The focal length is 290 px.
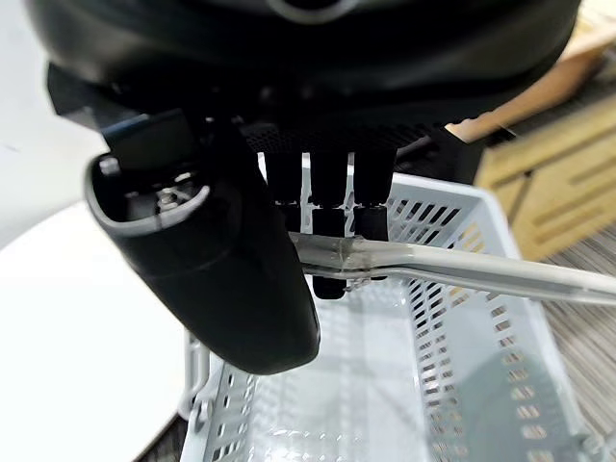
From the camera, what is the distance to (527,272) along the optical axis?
0.409 ft

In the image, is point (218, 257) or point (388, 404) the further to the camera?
point (388, 404)

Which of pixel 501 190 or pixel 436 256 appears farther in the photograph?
pixel 501 190

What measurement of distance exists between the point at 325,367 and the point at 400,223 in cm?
19.5

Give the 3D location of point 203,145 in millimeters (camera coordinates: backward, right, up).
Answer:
(-52, -19, 17)

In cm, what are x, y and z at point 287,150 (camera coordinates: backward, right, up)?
(-8.0, -0.5, 2.4)

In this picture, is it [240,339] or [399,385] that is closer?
[240,339]

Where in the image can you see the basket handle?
[463,269]

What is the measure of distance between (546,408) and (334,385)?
19.7 cm

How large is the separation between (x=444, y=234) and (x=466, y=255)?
0.27m

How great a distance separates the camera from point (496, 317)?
0.865ft

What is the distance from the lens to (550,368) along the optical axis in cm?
21.2

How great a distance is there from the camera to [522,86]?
5.5cm

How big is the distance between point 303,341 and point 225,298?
2.8cm

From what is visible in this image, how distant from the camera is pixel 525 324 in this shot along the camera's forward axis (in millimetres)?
236

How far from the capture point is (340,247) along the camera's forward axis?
0.10 m

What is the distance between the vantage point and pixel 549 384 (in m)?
0.21

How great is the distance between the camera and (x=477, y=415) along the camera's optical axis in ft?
0.86
